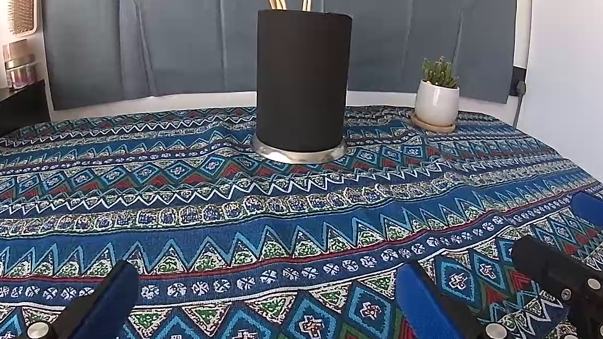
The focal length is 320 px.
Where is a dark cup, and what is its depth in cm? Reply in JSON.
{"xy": [302, 49], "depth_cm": 30.1}
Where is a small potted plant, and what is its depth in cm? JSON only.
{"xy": [438, 93], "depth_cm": 45.1}
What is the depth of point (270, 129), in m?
0.355
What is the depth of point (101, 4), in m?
0.503
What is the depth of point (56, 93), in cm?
56.4
